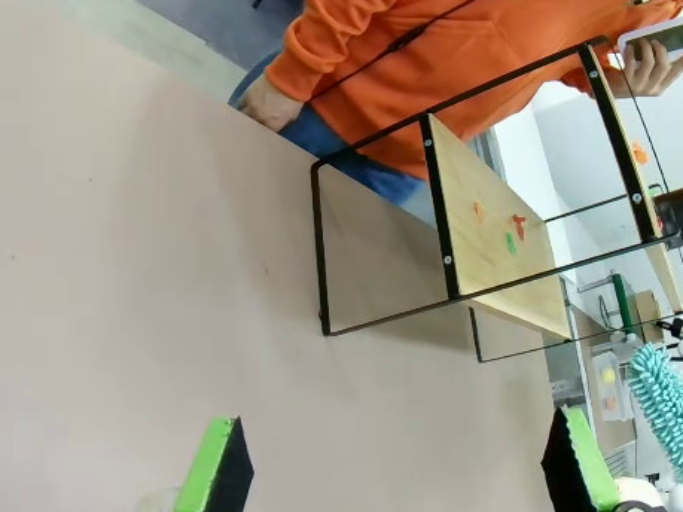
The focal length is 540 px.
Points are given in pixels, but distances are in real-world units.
d(the spot at pixel (94, 439), the spot at pixel (265, 165))	35.1 cm.
lens-to-shelf seen at (497, 224) distance	61.9 cm.
distance camera to the spot at pixel (70, 183)	37.8 cm.
